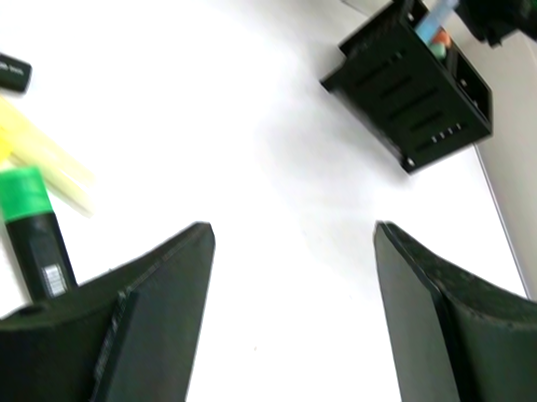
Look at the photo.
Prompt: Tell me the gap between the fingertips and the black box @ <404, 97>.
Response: 41 centimetres from the fingertips.

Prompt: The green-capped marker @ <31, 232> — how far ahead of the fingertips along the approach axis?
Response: 6 centimetres.

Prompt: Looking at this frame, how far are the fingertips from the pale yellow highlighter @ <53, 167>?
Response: 21 centimetres, roughly.

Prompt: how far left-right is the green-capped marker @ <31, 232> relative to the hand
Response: Best guess: 16 centimetres to the left.

